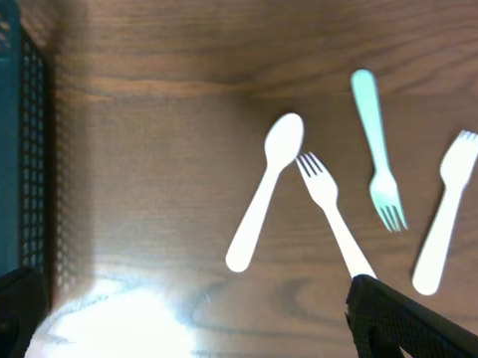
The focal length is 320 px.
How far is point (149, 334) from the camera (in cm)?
30.9
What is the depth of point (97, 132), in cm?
32.3
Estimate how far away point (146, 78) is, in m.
0.326
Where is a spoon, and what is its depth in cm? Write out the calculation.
Location: (283, 142)
Edge pixels: (232, 270), (295, 113)
Size in the image = √((295 - 232)² + (270 - 113)²) = 169 px
Actual size ≈ 16.5 cm
Distance from the camera = focal length × actual size / size in the image = 320 × 16.5 / 169 = 31.2 cm
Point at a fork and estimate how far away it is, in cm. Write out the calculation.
Location: (460, 158)
Edge pixels: (419, 292), (469, 131)
Size in the image = √((469 - 419)² + (292 - 131)²) = 169 px
Actual size ≈ 16.6 cm
Distance from the camera = focal length × actual size / size in the image = 320 × 16.6 / 169 = 31.4 cm
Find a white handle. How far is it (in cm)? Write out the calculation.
Location: (429, 268)
Edge pixels: (422, 294), (451, 190)
Size in the image = √((451 - 422)² + (294 - 190)²) = 108 px
Actual size ≈ 10.4 cm
Distance from the camera = focal length × actual size / size in the image = 320 × 10.4 / 108 = 30.8 cm
